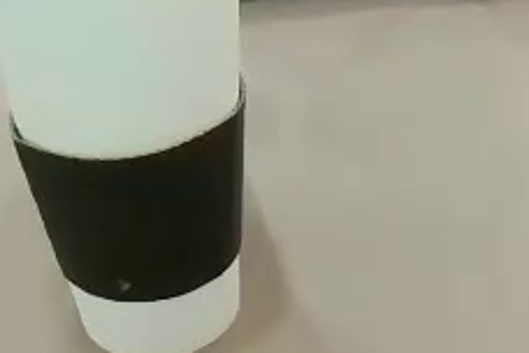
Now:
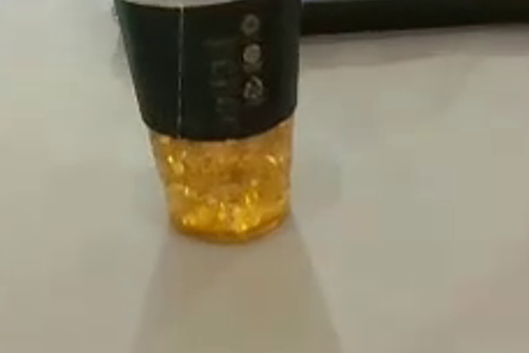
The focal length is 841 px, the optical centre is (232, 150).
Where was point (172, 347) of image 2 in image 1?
hidden
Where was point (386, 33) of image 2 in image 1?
out of view
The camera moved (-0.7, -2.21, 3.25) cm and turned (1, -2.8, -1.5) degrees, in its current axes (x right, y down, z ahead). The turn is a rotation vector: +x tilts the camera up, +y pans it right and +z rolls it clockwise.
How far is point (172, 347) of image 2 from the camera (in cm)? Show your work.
Match in image 1: hidden, so can't triangulate
Depth ≈ 30.8 cm
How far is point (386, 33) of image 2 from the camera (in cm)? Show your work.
Match in image 1: out of view, so can't triangulate
Depth ≈ 54.6 cm
